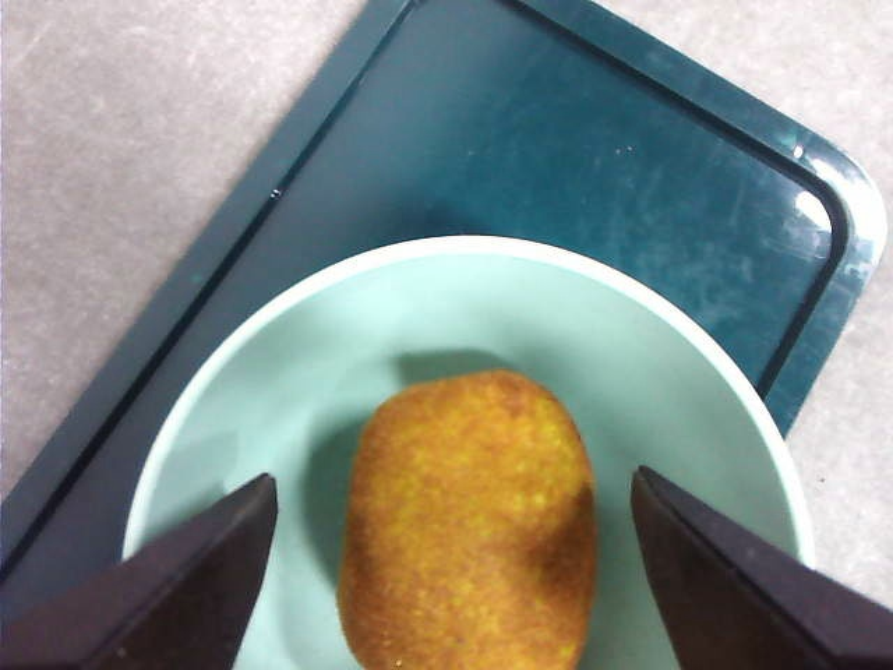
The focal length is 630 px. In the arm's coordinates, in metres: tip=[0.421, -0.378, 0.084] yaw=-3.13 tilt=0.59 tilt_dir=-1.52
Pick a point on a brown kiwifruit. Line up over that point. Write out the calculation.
Brown kiwifruit: at (469, 522)
Going straight down, the gripper lands at: (462, 488)
Error right in the image ≈ 0.002 m
Error up in the image ≈ -0.007 m
Image right, in the arm's axes = (cos(yaw), sin(yaw)) = (cos(-3.13), sin(-3.13)) = (-1.000, -0.012)
Image up, in the arm's axes = (-sin(yaw), cos(yaw)) = (0.012, -1.000)
Move = error right * image right + error up * image up = 0.002 * (-1.000, -0.012) + (-0.007) * (0.012, -1.000) = (-0.002, 0.007) m
New position = tip + move = (0.421, -0.378) + (-0.002, 0.007) = (0.419, -0.371) m
Distance to move = sqrt((-0.002)^2 + 0.007^2) = 0.007 m
Lined up before the move (within 0.02 m)? 0.007 < 0.02, so yes
